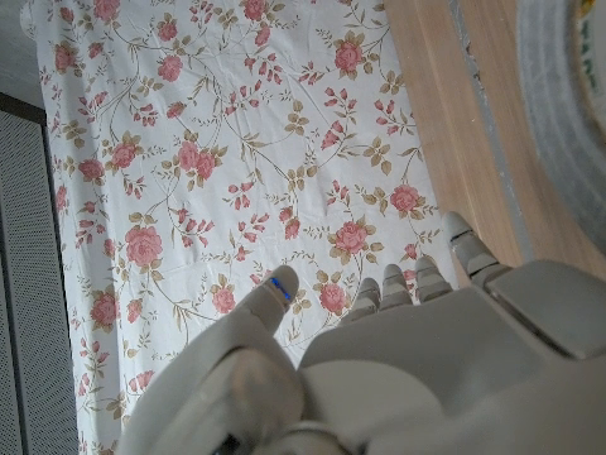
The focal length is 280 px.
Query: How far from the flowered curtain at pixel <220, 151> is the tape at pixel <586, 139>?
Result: roughly 587 millimetres
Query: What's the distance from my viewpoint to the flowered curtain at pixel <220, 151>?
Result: roughly 593 millimetres
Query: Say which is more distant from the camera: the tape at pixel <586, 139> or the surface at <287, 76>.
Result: the surface at <287, 76>
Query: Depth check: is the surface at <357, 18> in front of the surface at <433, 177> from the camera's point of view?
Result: no
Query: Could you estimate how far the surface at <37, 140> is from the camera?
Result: roughly 1324 millimetres
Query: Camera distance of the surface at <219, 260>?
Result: roughly 556 millimetres
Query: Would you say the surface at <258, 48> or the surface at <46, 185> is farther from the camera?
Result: the surface at <46, 185>
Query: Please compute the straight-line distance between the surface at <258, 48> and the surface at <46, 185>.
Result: roughly 1177 millimetres
